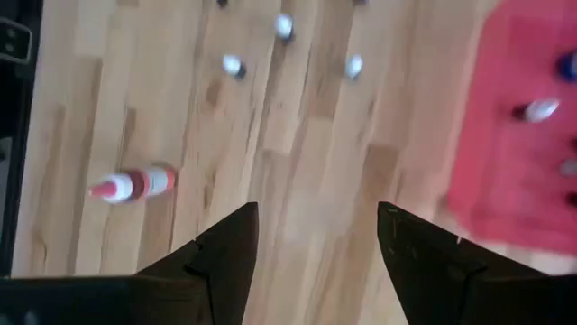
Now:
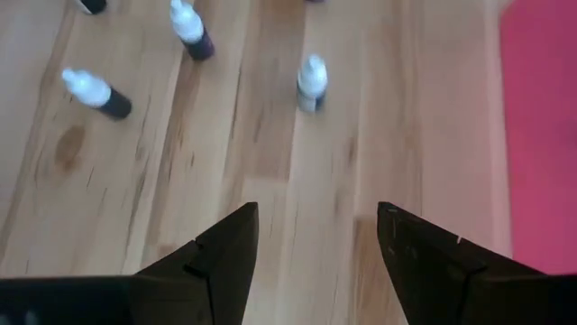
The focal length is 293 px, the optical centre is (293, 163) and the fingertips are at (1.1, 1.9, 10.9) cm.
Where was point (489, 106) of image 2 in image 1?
[461, 83]
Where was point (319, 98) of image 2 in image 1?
[356, 75]
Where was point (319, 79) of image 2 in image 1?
[357, 69]
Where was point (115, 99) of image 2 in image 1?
[241, 69]
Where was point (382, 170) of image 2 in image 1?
[388, 119]
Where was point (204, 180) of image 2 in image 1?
[287, 117]
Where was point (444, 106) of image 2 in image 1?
[432, 81]
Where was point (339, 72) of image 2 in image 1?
[370, 55]
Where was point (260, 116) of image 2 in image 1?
[320, 81]
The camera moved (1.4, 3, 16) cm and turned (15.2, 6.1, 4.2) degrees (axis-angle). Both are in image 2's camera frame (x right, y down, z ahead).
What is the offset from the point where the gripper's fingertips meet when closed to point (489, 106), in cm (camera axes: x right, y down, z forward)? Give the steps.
Same point in image 1: (461, 83)
Lens distortion: small
With the camera's turn undone = (461, 83) rotated by (-15.2, -6.1, -4.2) degrees = (413, 155)
Disparity in x = 413 - 489 = -76 px
Pixels from centre = 413 - 293 = 120 px
Depth = (focal length × move right - pixels from centre × move ahead) / disparity = (293 × 1.4 - 120 × 16) / (-76) = (410.2 - 1920) / (-76) = -1509.8 / (-76) = 19.9 cm
Right of the camera = (x - centre x) × depth / focal length = (489 - 293) × 19.9 / 293 = 13.3 cm
Down from the camera = (y - centre y) × depth / focal length = (106 - 163) × 19.9 / 293 = -3.9 cm
Offset = (right, down, depth) - fingertips = (13.3, -3.9, 19.9) - (1.1, 1.9, 10.9) = (12.2, -5.8, 9.0) cm
Is that point where the fingertips would close? no
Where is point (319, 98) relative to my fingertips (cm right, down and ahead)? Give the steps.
Same point in image 1: (356, 75)
Lens distortion: small
With the camera's turn undone = (356, 75) rotated by (-15.2, -6.1, -4.2) degrees = (318, 153)
Disparity in y = 153 - 98 = 55 px
Pixels from centre = 153 - 163 = -10 px
Depth = (focal length × move down - pixels from centre × move ahead) / disparity = (293 × 3 - (-10) × 16) / 55 = (879 - (-160)) / 55 = 1039 / 55 = 18.9 cm
Right of the camera = (x - centre x) × depth / focal length = (319 - 293) × 18.9 / 293 = 1.7 cm
Down from the camera = (y - centre y) × depth / focal length = (98 - 163) × 18.9 / 293 = -4.2 cm
Offset = (right, down, depth) - fingertips = (1.7, -4.2, 18.9) - (1.1, 1.9, 10.9) = (0.6, -6.1, 8.0) cm
Is that point where the fingertips would close? no
